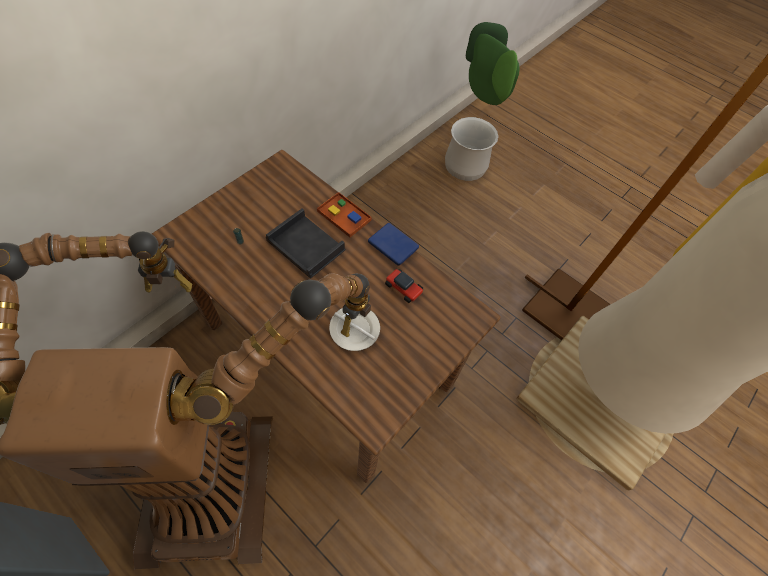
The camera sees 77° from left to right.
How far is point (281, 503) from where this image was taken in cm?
200.8

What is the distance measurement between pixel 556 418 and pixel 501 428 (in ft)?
0.830

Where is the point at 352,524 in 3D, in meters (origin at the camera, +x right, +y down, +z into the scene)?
(-0.129, 0.966, 1.984)

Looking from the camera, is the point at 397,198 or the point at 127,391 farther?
the point at 397,198

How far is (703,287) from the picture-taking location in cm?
136.5

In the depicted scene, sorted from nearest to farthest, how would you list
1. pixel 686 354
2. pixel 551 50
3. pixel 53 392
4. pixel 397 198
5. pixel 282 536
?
pixel 53 392 → pixel 686 354 → pixel 282 536 → pixel 397 198 → pixel 551 50

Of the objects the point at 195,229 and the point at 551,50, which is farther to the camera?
the point at 551,50

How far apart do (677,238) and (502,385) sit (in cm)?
149.7

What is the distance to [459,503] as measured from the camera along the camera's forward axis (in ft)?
6.726

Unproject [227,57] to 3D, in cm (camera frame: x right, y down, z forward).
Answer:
(-56.8, -83.6, 176.3)

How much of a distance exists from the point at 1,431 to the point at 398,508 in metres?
1.668

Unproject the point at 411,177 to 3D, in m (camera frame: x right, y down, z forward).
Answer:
(0.170, -0.682, 2.996)

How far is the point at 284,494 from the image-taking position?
2026 mm

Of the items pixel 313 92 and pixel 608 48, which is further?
pixel 608 48

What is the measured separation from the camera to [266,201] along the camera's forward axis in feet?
6.242

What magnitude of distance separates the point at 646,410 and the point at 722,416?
88.7cm

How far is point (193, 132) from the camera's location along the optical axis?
1855 mm

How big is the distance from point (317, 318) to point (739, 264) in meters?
1.077

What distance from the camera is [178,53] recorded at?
160.9cm

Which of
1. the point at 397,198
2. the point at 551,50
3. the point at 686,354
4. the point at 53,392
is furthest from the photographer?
the point at 551,50

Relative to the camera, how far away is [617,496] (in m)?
2.104

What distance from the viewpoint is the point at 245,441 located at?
6.298ft

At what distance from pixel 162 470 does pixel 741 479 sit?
2.396 metres
